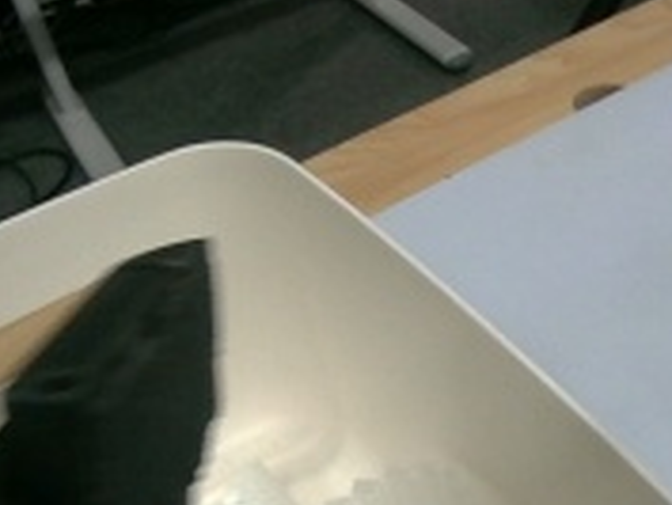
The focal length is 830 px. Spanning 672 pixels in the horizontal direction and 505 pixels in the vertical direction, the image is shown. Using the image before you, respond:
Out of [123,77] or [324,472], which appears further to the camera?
[123,77]

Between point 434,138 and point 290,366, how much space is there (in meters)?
0.26

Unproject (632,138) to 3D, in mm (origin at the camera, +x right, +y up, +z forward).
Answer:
(186, 71, 505)

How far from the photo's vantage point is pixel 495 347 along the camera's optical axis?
0.21 meters

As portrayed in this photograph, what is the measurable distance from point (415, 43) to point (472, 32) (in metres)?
0.16

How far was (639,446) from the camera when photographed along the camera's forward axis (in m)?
0.35

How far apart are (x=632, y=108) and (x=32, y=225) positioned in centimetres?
39.4

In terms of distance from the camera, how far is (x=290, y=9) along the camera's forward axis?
6.833 ft

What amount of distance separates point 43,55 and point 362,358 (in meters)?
1.57

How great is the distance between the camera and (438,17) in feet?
6.47

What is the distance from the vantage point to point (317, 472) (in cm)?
36.0

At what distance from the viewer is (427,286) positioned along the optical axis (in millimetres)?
233

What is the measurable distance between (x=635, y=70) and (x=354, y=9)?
1.52m

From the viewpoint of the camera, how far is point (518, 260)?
0.44 metres

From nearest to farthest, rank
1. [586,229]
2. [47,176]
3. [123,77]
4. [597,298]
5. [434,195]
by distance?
[597,298]
[586,229]
[434,195]
[47,176]
[123,77]

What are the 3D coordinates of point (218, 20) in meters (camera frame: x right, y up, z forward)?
(-0.288, 0.574, 2.086)

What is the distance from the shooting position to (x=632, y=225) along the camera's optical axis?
1.473ft

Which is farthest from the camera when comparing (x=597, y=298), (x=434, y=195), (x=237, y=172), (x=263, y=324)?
(x=434, y=195)

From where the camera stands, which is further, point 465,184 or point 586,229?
point 465,184

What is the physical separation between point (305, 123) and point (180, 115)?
0.931ft

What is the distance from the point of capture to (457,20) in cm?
194.9

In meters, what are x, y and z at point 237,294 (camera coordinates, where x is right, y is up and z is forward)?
(-0.039, -0.017, 0.332)

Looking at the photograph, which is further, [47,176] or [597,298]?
[47,176]
